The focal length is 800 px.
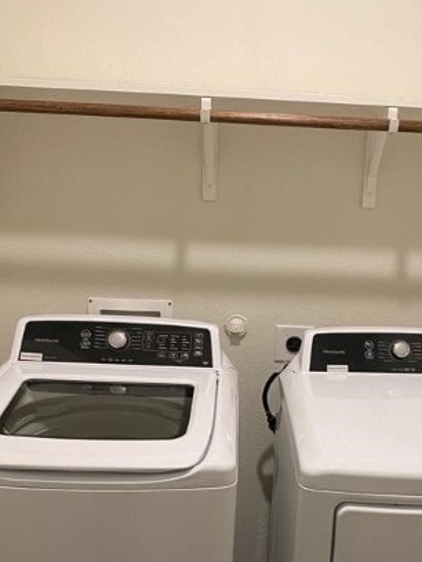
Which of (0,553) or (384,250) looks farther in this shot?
(384,250)

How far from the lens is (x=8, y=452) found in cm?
153

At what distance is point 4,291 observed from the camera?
2.28 metres

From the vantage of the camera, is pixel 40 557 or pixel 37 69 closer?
pixel 40 557

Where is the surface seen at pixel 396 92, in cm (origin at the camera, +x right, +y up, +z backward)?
(49, 50, -215)

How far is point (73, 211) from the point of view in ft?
7.38

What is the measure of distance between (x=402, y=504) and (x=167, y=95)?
110 centimetres

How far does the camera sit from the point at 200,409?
173cm

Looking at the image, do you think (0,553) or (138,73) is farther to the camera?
(138,73)

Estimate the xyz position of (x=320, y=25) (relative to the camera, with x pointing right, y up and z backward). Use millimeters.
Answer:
(287, 657, -2128)

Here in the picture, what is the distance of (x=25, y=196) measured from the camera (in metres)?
2.25

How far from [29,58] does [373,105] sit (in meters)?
0.89

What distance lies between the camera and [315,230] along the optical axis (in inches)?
87.9

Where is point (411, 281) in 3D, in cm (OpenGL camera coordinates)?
(57, 0, -224)

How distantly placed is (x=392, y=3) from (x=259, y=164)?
0.53m

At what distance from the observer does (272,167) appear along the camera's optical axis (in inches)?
86.9

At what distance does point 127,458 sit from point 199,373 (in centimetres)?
47

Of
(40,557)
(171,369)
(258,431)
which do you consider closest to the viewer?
(40,557)

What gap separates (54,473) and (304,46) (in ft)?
4.20

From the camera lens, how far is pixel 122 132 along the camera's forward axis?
2.21 m

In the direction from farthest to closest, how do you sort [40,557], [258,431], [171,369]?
1. [258,431]
2. [171,369]
3. [40,557]

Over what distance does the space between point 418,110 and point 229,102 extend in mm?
471

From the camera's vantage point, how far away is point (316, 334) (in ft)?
6.72
